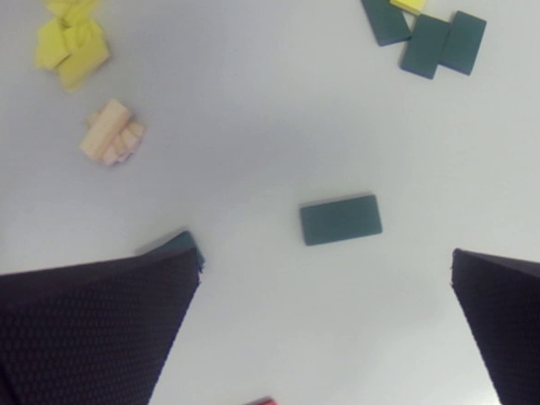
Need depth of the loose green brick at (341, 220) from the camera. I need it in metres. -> 0.224 metres.
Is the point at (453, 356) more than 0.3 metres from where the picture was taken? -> No.
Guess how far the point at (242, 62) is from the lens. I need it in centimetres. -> 25.9 centimetres.
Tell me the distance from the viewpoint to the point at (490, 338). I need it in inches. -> 3.4 inches.
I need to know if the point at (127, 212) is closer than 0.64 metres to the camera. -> Yes.
